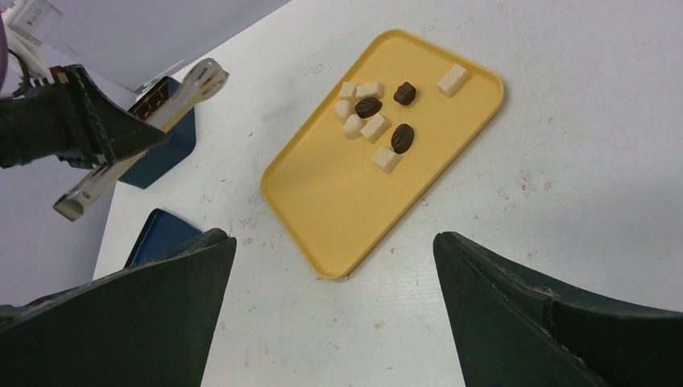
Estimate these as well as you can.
- The cream cube at pixel (456, 76), left of the hand or right of it? Tell me briefly.
- Hmm, right.
- Are my fingertips within 57 cm of the yellow tray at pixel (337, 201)? Reply YES or NO.
- YES
- How much farther forward along the gripper's axis is the cream cube at pixel (456, 76) than the fingertips? Give it in centimetres. Answer in a sentence.
- I'd say 27.7 cm.
